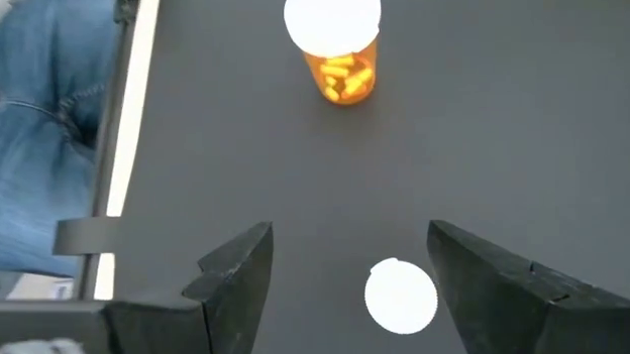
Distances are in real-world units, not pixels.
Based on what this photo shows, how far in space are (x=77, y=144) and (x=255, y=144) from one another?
45.0 centimetres

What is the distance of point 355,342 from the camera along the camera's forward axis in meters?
0.183

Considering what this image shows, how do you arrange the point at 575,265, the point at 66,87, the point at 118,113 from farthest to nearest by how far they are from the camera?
the point at 66,87, the point at 118,113, the point at 575,265

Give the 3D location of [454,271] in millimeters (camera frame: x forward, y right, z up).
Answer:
(87, 38, -26)

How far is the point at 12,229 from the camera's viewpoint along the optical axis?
45.0 centimetres

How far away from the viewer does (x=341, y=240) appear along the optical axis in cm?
19.7

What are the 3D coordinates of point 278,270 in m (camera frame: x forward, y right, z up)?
(0.201, -0.023, -0.058)

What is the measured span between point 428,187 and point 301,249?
0.085 m

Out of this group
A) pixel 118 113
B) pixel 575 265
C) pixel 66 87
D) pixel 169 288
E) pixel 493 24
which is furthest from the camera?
pixel 66 87

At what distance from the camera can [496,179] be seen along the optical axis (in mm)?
186

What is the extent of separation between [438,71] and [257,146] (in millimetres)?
128

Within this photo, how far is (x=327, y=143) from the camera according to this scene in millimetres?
213

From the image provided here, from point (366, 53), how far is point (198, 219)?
149 mm

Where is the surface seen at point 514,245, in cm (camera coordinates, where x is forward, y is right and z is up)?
(17.7, 10.9, -3.8)

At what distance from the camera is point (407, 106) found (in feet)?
0.679

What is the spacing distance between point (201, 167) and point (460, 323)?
190 millimetres

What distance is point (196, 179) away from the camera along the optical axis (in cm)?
22.7

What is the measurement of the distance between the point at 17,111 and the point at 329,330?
57.9cm

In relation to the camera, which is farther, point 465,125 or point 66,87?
point 66,87

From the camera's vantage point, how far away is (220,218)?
0.711 feet

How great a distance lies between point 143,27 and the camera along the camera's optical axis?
268mm

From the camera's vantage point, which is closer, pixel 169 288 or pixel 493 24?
pixel 169 288
